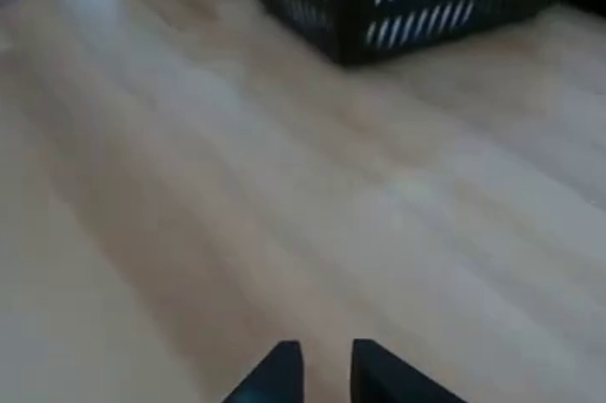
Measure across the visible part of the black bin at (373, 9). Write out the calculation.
True size ≈ 13.4 cm
Edge pixels: (271, 12), (537, 12)
Size in pixels = 537 - 271 = 266 px
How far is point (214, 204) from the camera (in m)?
0.186
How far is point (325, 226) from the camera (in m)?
0.179
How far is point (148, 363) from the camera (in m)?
0.144
